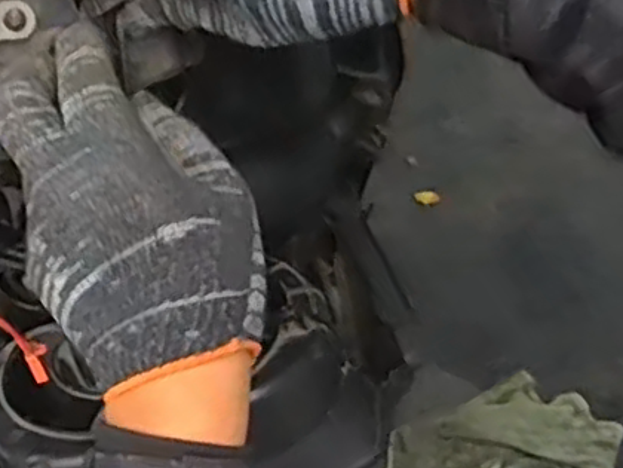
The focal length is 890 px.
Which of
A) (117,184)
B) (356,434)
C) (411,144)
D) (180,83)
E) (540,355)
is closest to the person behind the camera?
(117,184)

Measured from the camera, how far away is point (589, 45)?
0.319 meters

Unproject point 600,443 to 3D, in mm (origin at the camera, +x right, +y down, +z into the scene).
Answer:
(325, 239, 1034)

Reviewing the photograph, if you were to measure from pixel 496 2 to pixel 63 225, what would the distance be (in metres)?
0.178

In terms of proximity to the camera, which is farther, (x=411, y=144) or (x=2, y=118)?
(x=411, y=144)

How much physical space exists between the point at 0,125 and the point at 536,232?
1.023 meters

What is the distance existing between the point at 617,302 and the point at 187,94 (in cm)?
89.5

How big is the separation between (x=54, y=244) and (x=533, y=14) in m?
0.197

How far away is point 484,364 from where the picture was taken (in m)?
1.172

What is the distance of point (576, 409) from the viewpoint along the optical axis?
1.062 metres

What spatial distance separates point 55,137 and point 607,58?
0.203m

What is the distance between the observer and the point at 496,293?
4.031ft

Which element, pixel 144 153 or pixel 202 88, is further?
pixel 202 88

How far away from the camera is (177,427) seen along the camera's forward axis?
331mm

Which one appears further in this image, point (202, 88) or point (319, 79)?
point (319, 79)

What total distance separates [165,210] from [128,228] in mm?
16

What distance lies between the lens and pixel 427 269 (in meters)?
1.247

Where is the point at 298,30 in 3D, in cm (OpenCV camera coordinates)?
(-0.6, -8.1, 36.2)

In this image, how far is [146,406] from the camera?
1.102 feet

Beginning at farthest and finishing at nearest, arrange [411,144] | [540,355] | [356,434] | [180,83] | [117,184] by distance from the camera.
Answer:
[411,144] → [540,355] → [356,434] → [180,83] → [117,184]

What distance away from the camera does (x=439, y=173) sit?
1325 mm

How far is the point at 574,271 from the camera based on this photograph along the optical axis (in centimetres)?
123.5

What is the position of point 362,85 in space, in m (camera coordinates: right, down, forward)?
(0.031, -0.091, 0.567)
